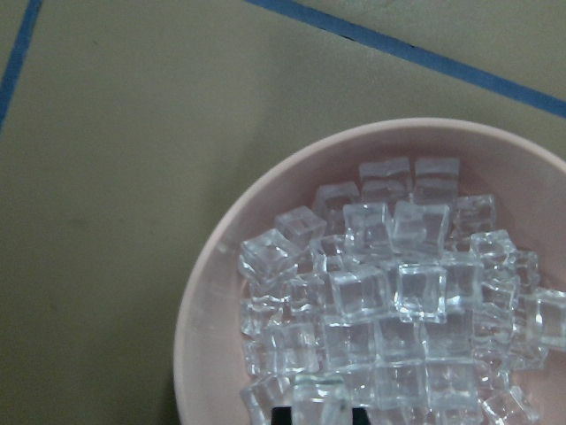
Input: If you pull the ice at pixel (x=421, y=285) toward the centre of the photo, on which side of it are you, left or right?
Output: left
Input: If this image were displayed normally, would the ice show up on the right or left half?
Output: right
